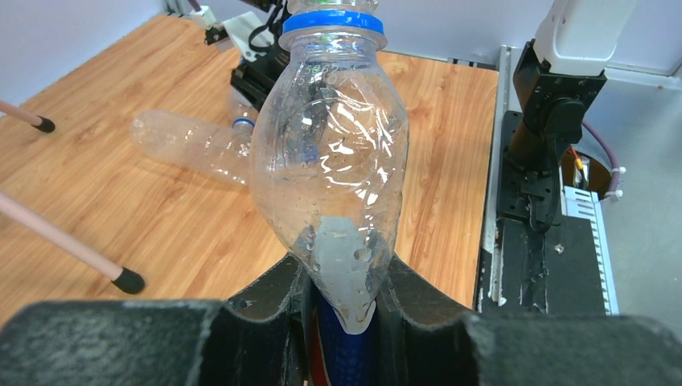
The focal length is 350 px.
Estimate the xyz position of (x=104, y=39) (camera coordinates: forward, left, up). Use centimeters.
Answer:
(66.1, 46.7, 30.1)

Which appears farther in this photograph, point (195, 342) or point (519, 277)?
point (519, 277)

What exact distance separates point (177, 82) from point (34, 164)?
0.231 metres

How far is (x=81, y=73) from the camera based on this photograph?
23.33 inches

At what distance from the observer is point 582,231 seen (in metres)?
0.386

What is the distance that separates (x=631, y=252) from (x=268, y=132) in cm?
43.8

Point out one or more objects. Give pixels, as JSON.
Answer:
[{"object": "clear empty plastic bottle", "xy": [332, 153]}]

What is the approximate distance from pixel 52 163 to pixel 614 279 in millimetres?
686

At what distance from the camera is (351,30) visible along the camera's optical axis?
0.093 metres

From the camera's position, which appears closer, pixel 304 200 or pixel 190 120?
pixel 304 200

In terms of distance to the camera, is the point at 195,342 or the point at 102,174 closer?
the point at 195,342

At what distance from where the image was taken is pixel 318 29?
3.67 inches

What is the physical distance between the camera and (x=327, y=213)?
0.085 metres

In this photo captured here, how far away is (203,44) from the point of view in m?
0.656

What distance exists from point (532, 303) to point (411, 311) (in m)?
0.324

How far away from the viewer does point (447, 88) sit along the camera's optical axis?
1.859 feet

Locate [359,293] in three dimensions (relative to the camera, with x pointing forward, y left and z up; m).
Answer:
(0.087, -0.003, -0.024)

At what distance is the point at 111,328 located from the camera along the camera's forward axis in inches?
1.29
